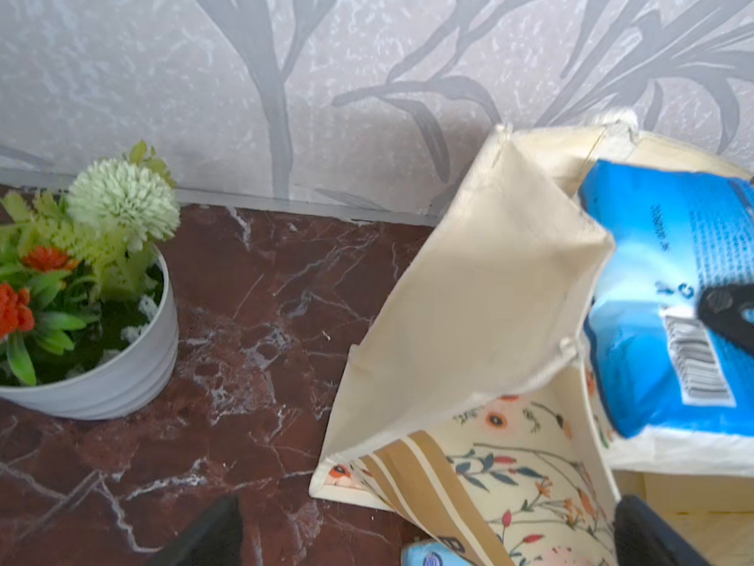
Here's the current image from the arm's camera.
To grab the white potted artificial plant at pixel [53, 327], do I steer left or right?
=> Left.
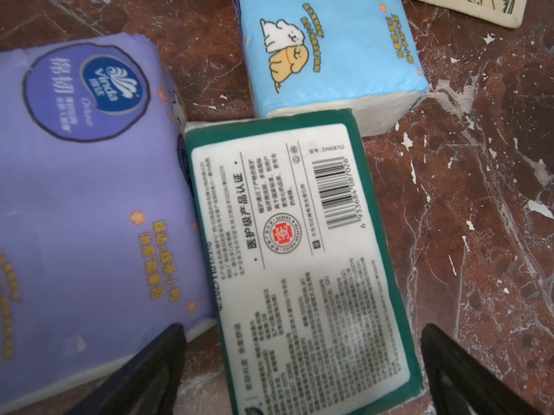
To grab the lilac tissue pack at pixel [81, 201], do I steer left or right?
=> Left.
